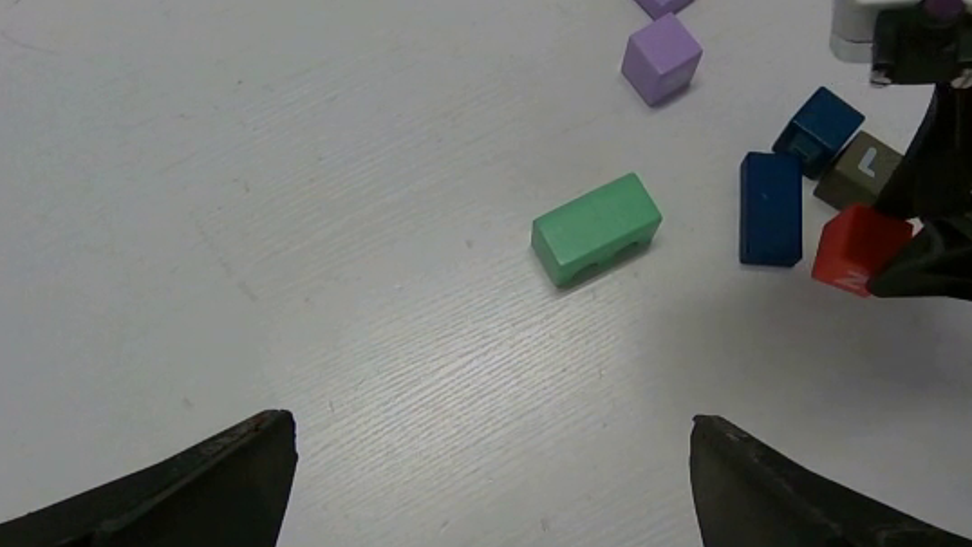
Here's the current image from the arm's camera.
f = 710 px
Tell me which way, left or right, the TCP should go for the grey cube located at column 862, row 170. Right
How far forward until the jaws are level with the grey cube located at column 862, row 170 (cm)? 22.0 cm
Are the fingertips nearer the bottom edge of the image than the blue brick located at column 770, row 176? Yes
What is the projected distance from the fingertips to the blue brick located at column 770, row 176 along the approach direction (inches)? 9.1 in
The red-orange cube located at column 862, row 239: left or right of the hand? Right
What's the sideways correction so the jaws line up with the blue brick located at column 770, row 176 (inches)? Right 5.5 in
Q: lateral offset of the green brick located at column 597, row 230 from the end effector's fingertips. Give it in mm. Right 45 mm
